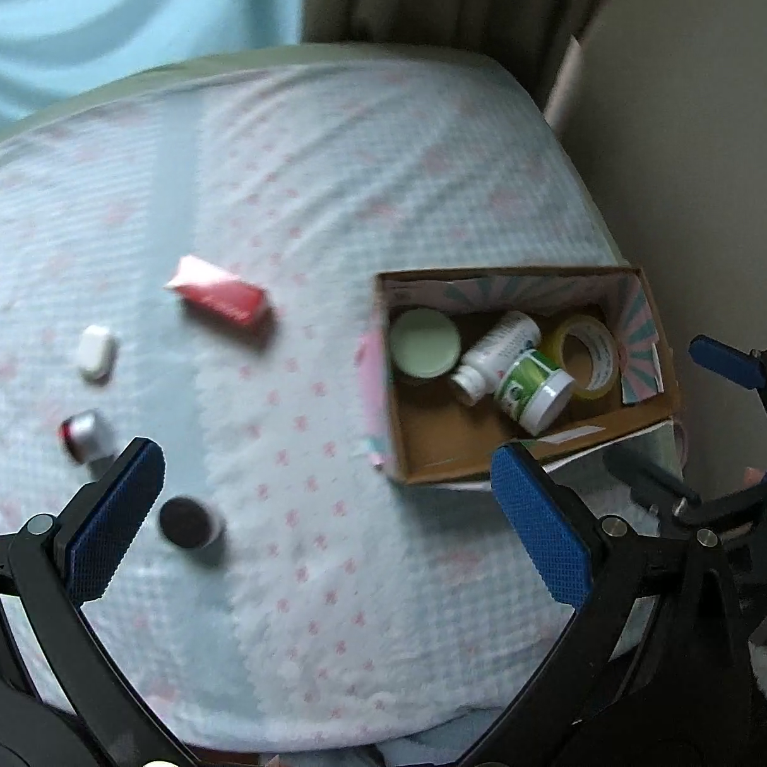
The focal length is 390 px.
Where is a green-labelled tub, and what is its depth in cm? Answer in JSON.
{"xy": [535, 389], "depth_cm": 31.7}
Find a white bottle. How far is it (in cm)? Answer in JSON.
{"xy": [497, 351], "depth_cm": 34.3}
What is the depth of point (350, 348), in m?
0.41
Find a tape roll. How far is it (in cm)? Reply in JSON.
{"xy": [588, 357], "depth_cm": 38.1}
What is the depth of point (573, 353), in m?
0.38
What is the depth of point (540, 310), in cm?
38.6
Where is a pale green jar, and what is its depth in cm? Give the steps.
Position in the image: (424, 344)
Edges: (422, 307), (426, 380)
Size in pixels = √((426 − 422)² + (380 − 307)²) = 73 px
Real size ≈ 6.8 cm
Distance from the camera = focal length × real size ÷ size in pixels = 390 × 6.8 ÷ 73 = 36.3 cm
